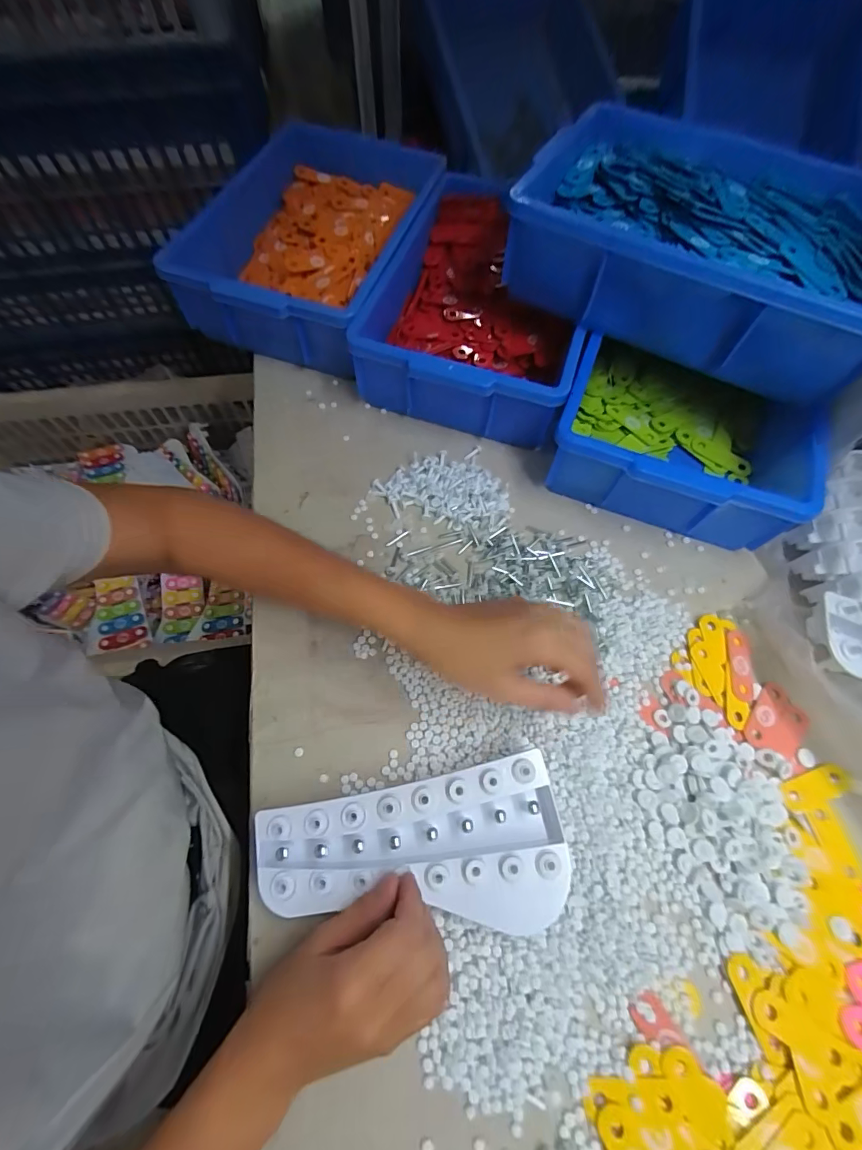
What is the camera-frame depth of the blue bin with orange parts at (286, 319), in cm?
59.0
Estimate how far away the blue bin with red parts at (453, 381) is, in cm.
55.3
